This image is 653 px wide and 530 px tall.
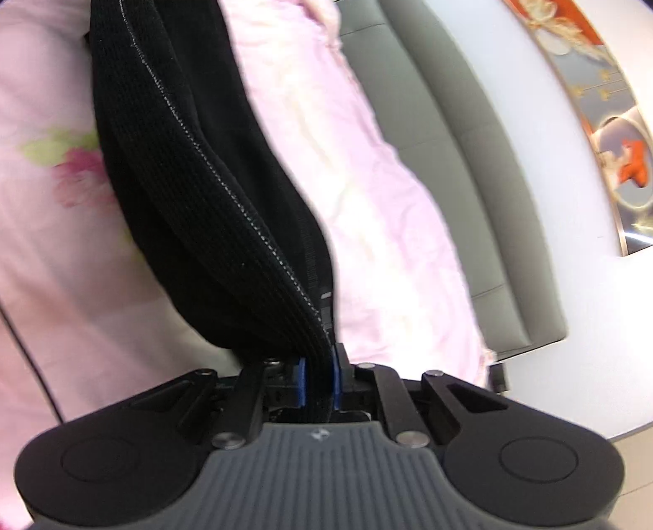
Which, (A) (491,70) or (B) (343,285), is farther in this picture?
(A) (491,70)

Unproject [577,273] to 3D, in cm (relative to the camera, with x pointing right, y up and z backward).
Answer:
(110.6, -2.9, -104.6)

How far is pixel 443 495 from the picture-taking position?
3.9cm

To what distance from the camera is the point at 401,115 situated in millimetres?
1100

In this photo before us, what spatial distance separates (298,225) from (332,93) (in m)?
0.565

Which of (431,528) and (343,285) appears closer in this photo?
(431,528)

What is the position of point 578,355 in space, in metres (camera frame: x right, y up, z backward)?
(1.186, -0.413, -1.063)

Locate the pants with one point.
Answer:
(191, 170)

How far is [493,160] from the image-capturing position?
1.058 metres

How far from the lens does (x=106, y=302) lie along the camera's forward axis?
186mm

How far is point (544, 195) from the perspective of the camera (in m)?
1.078

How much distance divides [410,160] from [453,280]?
0.506 meters

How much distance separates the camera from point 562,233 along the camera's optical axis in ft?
3.486

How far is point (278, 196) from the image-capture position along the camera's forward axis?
14.44 inches

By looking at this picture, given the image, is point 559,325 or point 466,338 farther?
point 559,325

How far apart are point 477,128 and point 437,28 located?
1.822 feet

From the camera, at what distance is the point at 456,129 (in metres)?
1.088

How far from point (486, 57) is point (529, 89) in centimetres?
24.8
